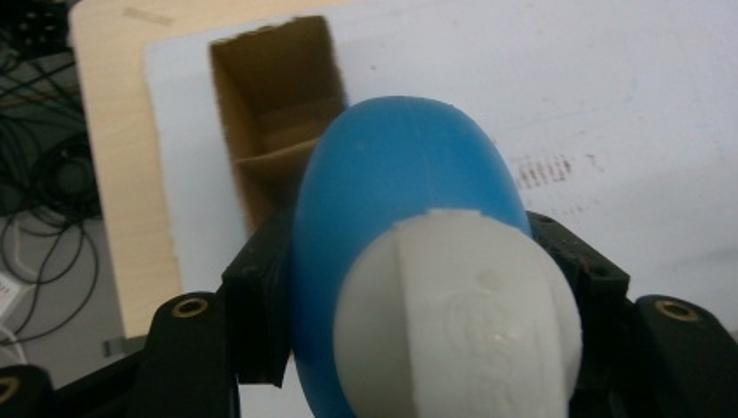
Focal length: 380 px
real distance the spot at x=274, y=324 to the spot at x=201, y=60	49.1 cm
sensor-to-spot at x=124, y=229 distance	46.4 cm
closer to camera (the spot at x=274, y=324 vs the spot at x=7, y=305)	the spot at x=274, y=324
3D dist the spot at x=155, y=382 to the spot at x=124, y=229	49.3 cm
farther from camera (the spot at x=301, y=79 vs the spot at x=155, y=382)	the spot at x=301, y=79
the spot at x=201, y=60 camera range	47.5 cm
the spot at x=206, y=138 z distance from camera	46.5 cm
